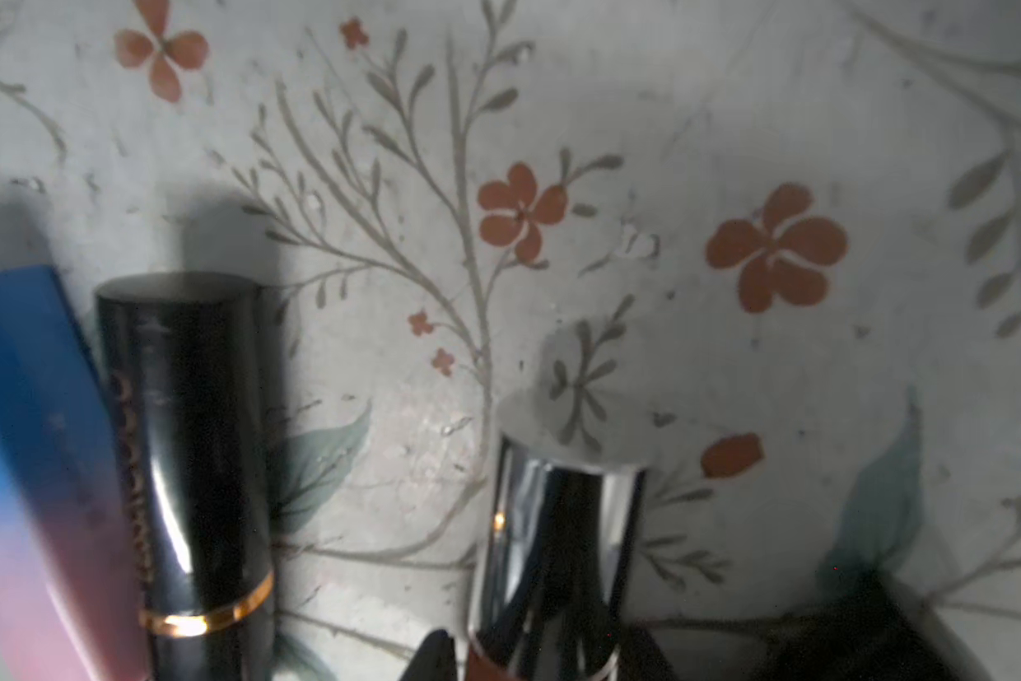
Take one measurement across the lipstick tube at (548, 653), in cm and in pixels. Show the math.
True size ≈ 2.2 cm
Endpoints: (468, 639), (612, 665)
Apparent size = √((612 - 468)² + (665 - 639)²) = 146 px
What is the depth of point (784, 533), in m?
0.087
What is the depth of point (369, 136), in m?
0.080
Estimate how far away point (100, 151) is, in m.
0.086
